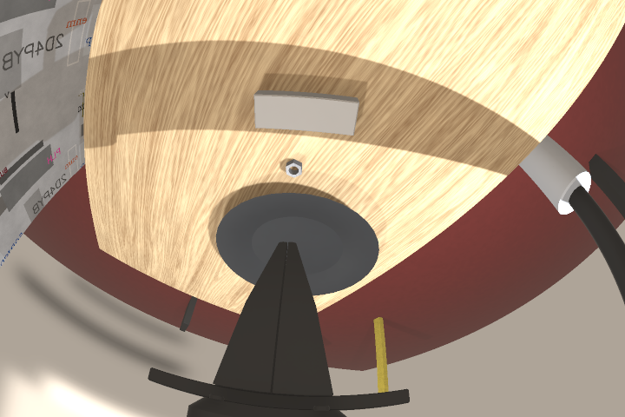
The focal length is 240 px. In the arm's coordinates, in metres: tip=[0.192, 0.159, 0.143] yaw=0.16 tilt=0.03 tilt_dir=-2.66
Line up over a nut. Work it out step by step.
Nut: at (293, 172)
Going straight down, the gripper lands at: (303, 136)
Error right in the image ≈ -0.009 m
Error up in the image ≈ -0.040 m
Image right, in the arm's axes = (cos(yaw), sin(yaw)) = (cos(0.16), sin(0.16)) = (0.987, 0.159)
Image up, in the arm's axes = (-sin(yaw), cos(yaw)) = (-0.159, 0.987)
Move = error right × image right + error up × image up = -0.009 × (0.987, 0.159) + (-0.040) × (-0.159, 0.987) = (-0.003, -0.041) m
Target = tip + move = (0.192, 0.159) + (-0.003, -0.041) = (0.189, 0.118) m
Distance to move = √((-0.003)² + (-0.041)²) = 0.041 m
Lined up already (within 0.02 m)? 0.041 ≥ 0.02, so no
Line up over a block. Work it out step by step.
Block: at (305, 111)
Going straight down, the gripper lands at: (303, 136)
Error right in the image ≈ 0.002 m
Error up in the image ≈ 0.032 m
Image right, in the arm's axes = (cos(yaw), sin(yaw)) = (cos(0.16), sin(0.16)) = (0.987, 0.159)
Image up, in the arm's axes = (-sin(yaw), cos(yaw)) = (-0.159, 0.987)
Move = error right × image right + error up × image up = 0.002 × (0.987, 0.159) + 0.032 × (-0.159, 0.987) = (-0.003, 0.032) m
Target = tip + move = (0.192, 0.159) + (-0.003, 0.032) = (0.189, 0.191) m
Distance to move = √((-0.003)² + 0.032²) = 0.032 m
Lined up already (within 0.02 m)? 0.032 ≥ 0.02, so no
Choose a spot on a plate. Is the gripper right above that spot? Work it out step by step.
Plate: at (305, 222)
Going straight down, the gripper lands at: (303, 136)
Error right in the image ≈ 0.004 m
Error up in the image ≈ -0.115 m
Image right, in the arm's axes = (cos(yaw), sin(yaw)) = (cos(0.16), sin(0.16)) = (0.987, 0.159)
Image up, in the arm's axes = (-sin(yaw), cos(yaw)) = (-0.159, 0.987)
Move = error right × image right + error up × image up = 0.004 × (0.987, 0.159) + (-0.115) × (-0.159, 0.987) = (0.022, -0.113) m
Target = tip + move = (0.192, 0.159) + (0.022, -0.113) = (0.214, 0.046) m
Distance to move = √(0.022² + (-0.113)²) = 0.115 m
Lined up (within 0.02 m)? 0.115 ≥ 0.02, so no
